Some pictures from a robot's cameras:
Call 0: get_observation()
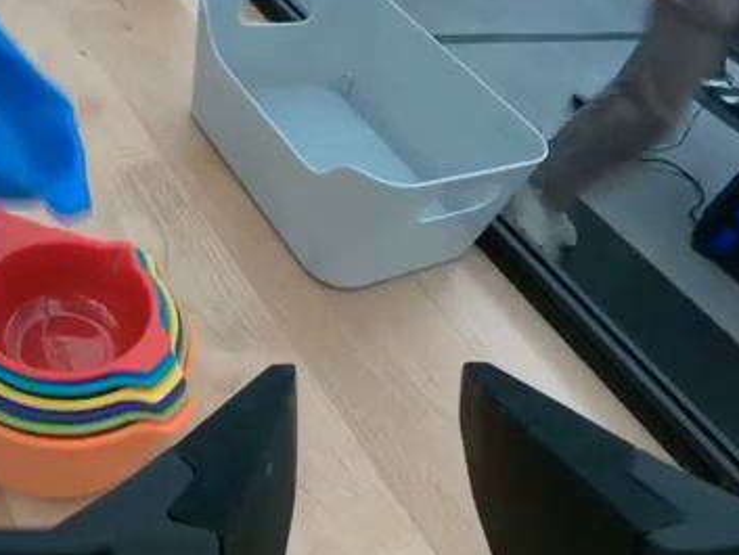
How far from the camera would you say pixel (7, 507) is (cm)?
About 22.9 centimetres.
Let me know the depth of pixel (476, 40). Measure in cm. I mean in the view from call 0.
I'd say 278.1 centimetres.
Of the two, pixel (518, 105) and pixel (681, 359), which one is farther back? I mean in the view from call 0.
That would be pixel (518, 105).
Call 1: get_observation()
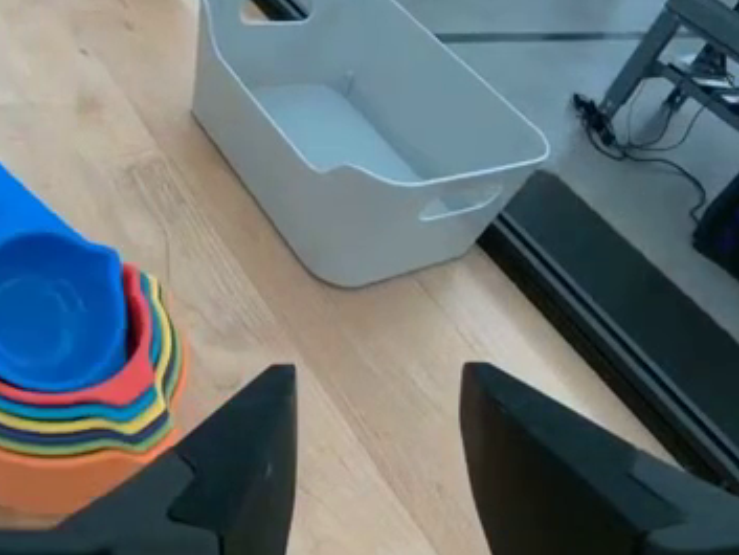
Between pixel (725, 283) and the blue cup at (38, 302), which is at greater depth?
Probably pixel (725, 283).
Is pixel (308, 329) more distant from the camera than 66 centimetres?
No
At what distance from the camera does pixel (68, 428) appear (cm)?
19.9 centimetres, roughly.
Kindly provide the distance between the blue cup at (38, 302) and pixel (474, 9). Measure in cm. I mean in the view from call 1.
Close to 307.6 centimetres.
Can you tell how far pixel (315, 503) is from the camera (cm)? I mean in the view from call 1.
The depth is 27.6 centimetres.
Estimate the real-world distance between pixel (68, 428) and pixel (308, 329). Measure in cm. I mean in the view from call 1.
Close to 15.4 centimetres.
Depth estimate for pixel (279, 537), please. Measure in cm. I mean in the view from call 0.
I'd say 8.6 centimetres.
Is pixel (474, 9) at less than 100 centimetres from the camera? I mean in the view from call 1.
No
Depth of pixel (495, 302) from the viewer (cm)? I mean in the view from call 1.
I'd estimate 40.4 centimetres.
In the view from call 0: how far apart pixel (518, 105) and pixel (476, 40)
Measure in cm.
Straight line: 44.4 centimetres.
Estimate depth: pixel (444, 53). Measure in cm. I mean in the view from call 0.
41.9 centimetres or so.
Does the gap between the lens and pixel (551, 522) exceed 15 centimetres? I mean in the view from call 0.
No
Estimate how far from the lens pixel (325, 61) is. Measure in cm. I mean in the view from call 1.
Looks like 47.6 centimetres.
